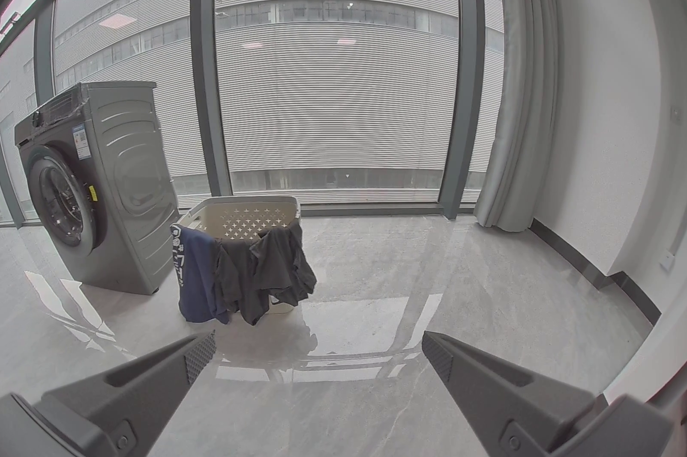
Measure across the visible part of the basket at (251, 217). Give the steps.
Actual size ≈ 41.2 cm
Edge pixels: (178, 220), (299, 216)
Apparent size = sqrt((299 - 178)^2 + (220 - 216)^2) = 121 px
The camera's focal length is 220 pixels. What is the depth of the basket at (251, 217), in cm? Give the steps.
Depth = focal length * actual size / apparent size = 220 * 41.2 / 121 = 74.9 cm
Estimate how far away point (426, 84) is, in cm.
110.7
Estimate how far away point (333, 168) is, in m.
1.360
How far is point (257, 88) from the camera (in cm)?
112.3
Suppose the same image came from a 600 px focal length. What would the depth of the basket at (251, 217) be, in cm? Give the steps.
Depth = focal length * actual size / apparent size = 600 * 41.2 / 121 = 204.3 cm
